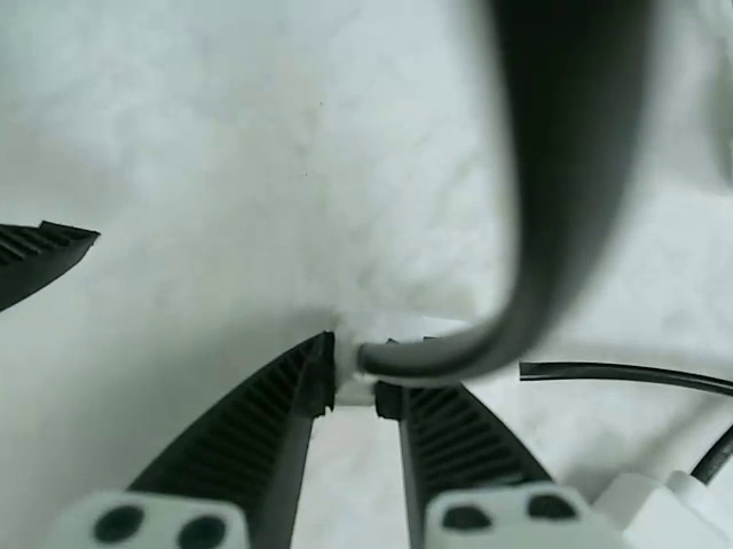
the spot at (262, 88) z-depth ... 17 cm
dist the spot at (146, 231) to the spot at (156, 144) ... 3 cm
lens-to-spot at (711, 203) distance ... 17 cm
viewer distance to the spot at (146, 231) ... 16 cm
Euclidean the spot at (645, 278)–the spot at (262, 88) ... 14 cm
